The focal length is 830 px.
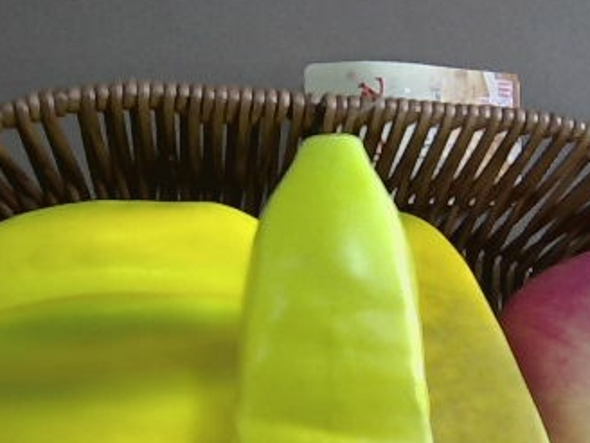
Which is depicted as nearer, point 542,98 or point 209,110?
point 209,110

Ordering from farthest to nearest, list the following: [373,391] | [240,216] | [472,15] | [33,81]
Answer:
[472,15] → [33,81] → [240,216] → [373,391]

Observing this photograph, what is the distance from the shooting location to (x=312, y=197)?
6.15 inches

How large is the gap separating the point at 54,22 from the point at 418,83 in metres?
0.111

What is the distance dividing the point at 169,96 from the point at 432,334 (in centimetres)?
8.6

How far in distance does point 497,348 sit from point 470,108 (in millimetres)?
73

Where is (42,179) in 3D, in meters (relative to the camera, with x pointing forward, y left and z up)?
(0.214, 0.066, 0.011)

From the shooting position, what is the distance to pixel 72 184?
21.9cm

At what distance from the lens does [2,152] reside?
8.00 inches

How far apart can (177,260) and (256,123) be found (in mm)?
49

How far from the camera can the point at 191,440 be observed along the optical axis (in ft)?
0.572

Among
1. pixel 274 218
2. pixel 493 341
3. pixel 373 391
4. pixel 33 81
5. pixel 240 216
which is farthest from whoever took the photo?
pixel 33 81

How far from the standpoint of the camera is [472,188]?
24.0cm

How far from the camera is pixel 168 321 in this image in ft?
0.564

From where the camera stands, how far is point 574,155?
232mm

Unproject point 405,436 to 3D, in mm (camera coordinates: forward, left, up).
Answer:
(133, -18, -35)

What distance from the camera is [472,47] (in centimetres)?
27.4

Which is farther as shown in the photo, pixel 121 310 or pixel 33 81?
pixel 33 81

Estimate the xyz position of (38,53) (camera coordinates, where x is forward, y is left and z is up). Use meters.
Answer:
(0.246, 0.076, 0.050)

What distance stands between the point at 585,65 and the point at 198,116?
0.141 metres

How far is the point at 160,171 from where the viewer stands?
8.73 inches

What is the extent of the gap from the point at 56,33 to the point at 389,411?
0.548 ft
